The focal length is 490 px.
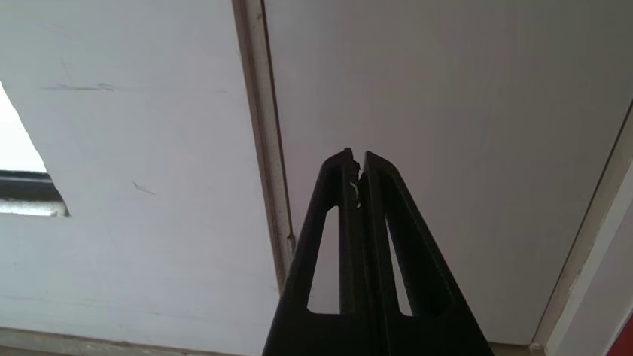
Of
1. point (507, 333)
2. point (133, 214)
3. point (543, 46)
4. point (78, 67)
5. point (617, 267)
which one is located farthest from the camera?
point (507, 333)

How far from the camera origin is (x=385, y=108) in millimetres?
726

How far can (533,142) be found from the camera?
72.6 centimetres

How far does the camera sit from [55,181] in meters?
0.886

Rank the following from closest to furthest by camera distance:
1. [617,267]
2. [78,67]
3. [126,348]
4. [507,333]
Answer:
[78,67]
[617,267]
[507,333]
[126,348]

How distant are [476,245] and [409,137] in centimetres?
26.0

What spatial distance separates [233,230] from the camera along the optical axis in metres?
0.902

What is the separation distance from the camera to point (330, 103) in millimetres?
735

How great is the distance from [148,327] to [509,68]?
37.95 inches

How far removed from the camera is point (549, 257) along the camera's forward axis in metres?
0.866

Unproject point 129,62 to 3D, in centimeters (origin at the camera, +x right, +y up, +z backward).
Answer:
(-26.6, 16.5, -70.7)

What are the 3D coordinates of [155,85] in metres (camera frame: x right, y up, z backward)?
(-0.236, 0.135, -0.725)

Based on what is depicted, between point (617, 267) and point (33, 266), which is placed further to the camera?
point (33, 266)

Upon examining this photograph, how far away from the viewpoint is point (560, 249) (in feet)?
2.794

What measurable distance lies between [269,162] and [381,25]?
29.1 centimetres

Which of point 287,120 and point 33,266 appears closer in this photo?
point 287,120

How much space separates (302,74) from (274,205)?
262 mm

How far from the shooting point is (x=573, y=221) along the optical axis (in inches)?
31.84

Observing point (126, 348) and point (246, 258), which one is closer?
point (246, 258)

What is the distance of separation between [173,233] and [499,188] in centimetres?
58.7

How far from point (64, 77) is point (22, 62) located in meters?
0.064

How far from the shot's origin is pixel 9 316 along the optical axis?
48.57 inches

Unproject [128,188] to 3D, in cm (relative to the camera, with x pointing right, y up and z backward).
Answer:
(-33.3, -1.9, -87.1)
